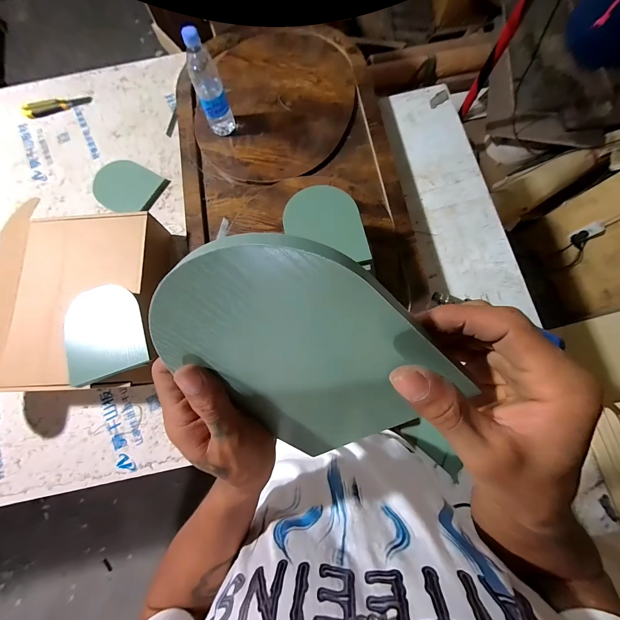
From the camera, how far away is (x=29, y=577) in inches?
48.23

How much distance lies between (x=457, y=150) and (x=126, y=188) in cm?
93.8

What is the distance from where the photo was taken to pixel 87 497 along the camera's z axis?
1.296 m

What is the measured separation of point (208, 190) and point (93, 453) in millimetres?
683

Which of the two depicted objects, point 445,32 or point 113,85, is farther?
point 445,32

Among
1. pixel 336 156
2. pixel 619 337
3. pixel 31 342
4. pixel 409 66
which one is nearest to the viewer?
pixel 31 342

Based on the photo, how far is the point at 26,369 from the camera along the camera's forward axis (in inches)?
21.84

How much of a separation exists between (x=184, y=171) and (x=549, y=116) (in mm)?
1791

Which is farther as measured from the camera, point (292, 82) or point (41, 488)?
point (292, 82)

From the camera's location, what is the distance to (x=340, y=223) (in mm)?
523

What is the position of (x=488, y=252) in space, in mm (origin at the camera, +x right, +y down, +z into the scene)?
(473, -153, 725)

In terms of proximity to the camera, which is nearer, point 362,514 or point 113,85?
point 362,514

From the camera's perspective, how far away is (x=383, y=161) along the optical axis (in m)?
0.709

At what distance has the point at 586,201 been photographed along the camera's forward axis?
4.188 feet

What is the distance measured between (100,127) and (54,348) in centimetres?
64.5

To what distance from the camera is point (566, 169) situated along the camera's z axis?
1.316m

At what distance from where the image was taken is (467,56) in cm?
150.5

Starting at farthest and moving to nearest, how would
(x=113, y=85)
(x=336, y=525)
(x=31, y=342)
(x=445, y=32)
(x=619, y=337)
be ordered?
1. (x=445, y=32)
2. (x=619, y=337)
3. (x=113, y=85)
4. (x=31, y=342)
5. (x=336, y=525)

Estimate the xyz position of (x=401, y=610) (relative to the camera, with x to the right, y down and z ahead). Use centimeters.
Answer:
(5.7, 18.7, 17.0)

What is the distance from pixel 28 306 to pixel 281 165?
665 millimetres

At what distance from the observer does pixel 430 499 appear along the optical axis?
0.272 m

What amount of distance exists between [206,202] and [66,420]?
61.7 centimetres

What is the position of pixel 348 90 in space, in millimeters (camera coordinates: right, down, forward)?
(106, -604, 752)
